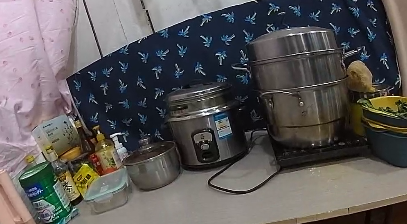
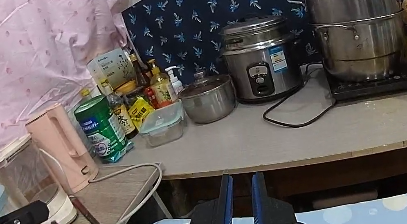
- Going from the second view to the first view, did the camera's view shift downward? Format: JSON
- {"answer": "no"}
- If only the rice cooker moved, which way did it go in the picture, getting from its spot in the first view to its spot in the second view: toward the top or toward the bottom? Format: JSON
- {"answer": "toward the top"}
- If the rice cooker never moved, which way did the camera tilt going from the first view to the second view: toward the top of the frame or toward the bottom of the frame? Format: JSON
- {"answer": "toward the bottom of the frame"}
